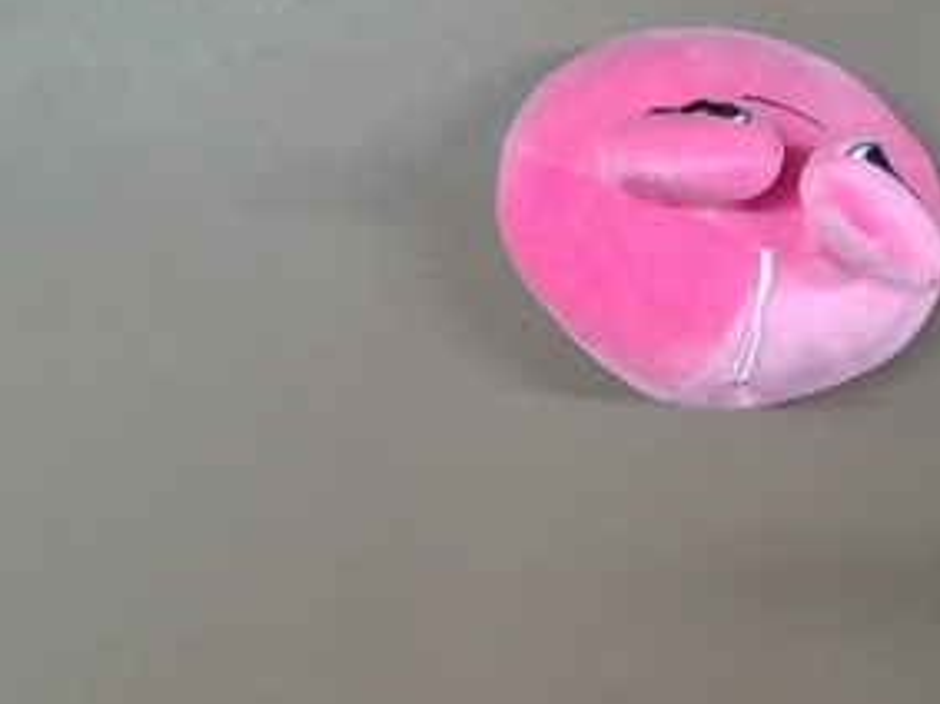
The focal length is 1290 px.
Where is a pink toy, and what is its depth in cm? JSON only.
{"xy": [722, 220], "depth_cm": 46.1}
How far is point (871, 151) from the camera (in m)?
0.444
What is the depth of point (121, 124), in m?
0.600
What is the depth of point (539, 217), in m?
0.513
